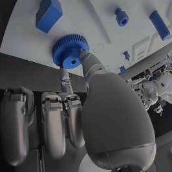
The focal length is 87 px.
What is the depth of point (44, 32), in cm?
6.5
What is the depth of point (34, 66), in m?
0.147
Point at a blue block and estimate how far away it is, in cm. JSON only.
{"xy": [48, 12], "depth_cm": 5.2}
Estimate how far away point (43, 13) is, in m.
0.054
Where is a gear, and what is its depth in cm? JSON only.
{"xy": [70, 51], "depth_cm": 11.7}
